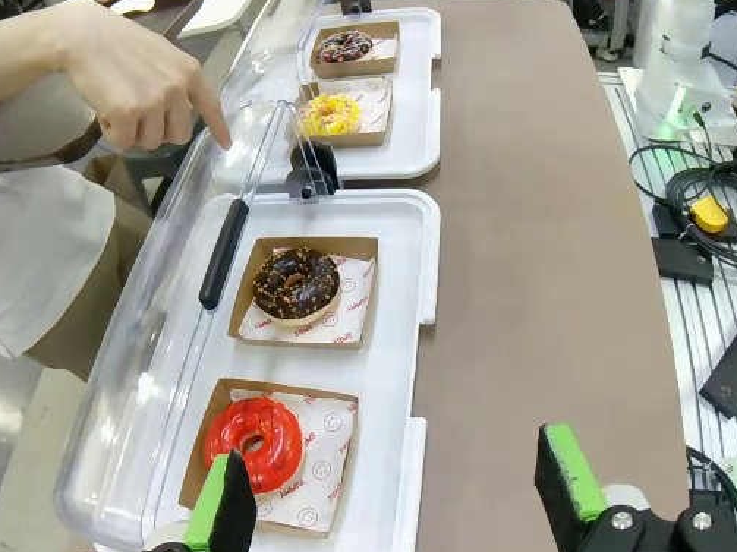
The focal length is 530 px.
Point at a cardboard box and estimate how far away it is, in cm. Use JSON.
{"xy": [350, 246], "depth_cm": 57.3}
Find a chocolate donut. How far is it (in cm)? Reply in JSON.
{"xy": [298, 280], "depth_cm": 54.8}
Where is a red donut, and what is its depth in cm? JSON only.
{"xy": [260, 426], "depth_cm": 45.2}
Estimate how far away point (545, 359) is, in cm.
51.2
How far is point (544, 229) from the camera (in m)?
0.611
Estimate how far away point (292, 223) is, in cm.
62.0
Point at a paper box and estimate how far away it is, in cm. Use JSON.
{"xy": [343, 327], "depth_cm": 53.3}
